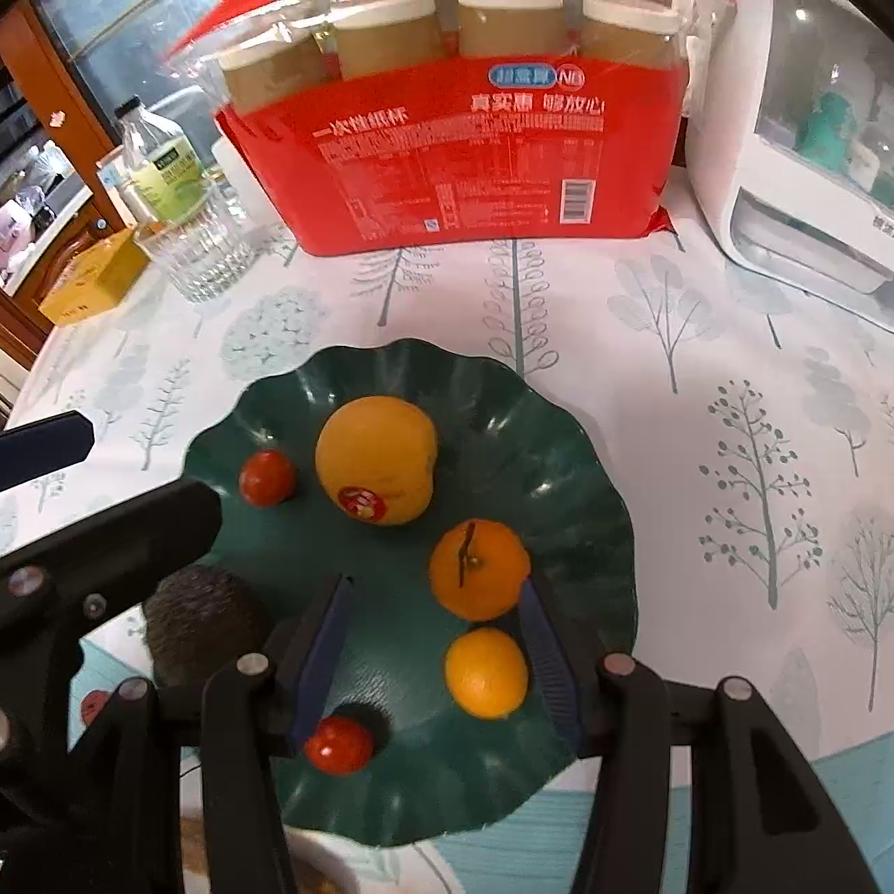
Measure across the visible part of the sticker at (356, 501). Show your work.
True size ≈ 2.1 cm
Edge pixels: (338, 493), (384, 513)
Size in the image = sqrt((384 - 338)^2 + (513 - 493)^2) = 50 px
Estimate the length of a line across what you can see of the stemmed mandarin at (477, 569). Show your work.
True size ≈ 4.0 cm
Edge pixels: (458, 616), (497, 522)
Size in the image = sqrt((497 - 458)^2 + (616 - 522)^2) = 102 px
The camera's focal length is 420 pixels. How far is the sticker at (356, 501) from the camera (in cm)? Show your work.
Depth = focal length * true size / size in the image = 420 * 2.1 / 50 = 17.6 cm
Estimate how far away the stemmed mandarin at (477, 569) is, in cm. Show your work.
Depth = focal length * true size / size in the image = 420 * 4.0 / 102 = 16.5 cm
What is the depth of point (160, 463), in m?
0.249
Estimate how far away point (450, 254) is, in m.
0.275
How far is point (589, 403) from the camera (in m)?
0.212
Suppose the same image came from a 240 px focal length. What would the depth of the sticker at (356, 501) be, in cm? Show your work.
Depth = focal length * true size / size in the image = 240 * 2.1 / 50 = 10.1 cm
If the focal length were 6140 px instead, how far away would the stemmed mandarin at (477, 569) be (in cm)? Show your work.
Depth = focal length * true size / size in the image = 6140 * 4.0 / 102 = 240.8 cm
